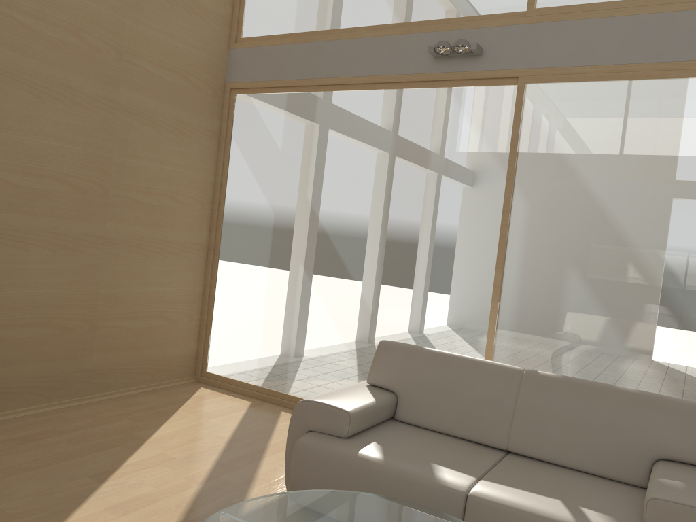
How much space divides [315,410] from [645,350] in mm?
2044

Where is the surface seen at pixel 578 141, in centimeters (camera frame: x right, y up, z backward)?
(148, 77, -387)

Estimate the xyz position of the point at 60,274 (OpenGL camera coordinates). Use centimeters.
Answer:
(-201, -9, -421)

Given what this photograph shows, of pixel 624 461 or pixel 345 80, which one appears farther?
pixel 345 80

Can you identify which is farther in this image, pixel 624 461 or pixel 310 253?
pixel 310 253

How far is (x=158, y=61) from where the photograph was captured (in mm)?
4721

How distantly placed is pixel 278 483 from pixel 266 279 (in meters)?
2.05

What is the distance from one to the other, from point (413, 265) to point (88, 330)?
2.45 m

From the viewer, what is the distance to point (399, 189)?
14.8ft

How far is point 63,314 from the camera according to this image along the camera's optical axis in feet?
14.0

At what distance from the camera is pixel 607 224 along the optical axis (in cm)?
377

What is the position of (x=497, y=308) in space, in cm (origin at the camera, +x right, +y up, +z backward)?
(102, -33, -410)

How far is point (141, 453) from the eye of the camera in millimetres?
3646

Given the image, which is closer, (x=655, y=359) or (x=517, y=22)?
(x=655, y=359)

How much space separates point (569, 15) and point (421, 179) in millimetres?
1435

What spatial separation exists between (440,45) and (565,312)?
2.00 m

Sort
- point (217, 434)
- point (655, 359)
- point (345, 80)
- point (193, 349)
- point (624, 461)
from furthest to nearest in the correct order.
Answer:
point (193, 349), point (345, 80), point (217, 434), point (655, 359), point (624, 461)

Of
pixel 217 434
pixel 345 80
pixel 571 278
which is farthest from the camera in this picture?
pixel 345 80

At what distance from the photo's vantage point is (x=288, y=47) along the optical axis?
505 cm

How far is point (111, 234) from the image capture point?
4530 millimetres

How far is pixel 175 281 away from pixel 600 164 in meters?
3.43

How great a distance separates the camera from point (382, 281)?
4.58m

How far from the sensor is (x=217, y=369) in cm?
538
